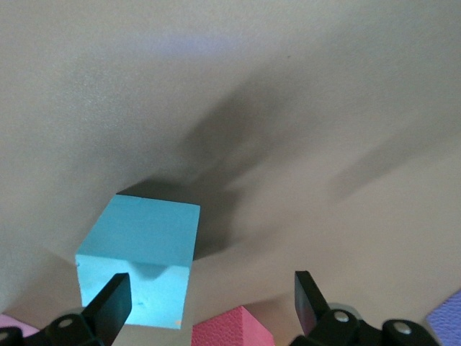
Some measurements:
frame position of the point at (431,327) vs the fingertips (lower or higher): lower
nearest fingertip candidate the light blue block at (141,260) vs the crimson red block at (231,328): light blue block
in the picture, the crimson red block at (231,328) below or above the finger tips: below
